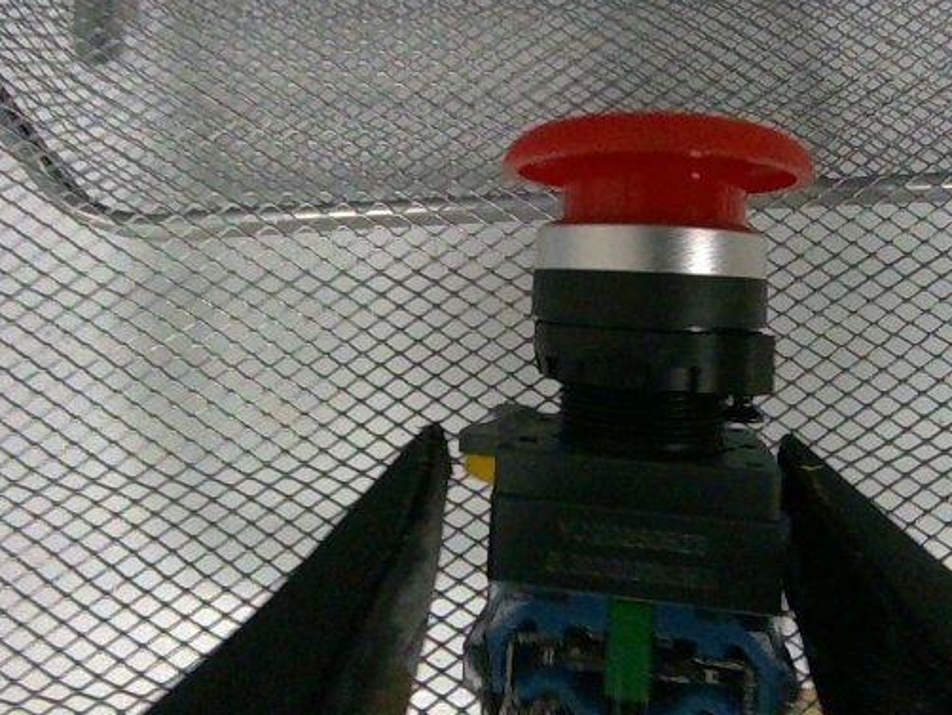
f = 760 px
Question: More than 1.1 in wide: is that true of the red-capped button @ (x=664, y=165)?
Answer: No.

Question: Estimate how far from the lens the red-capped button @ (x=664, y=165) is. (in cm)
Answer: It's about 10 cm away.

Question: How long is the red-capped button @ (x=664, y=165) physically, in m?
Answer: around 0.04 m

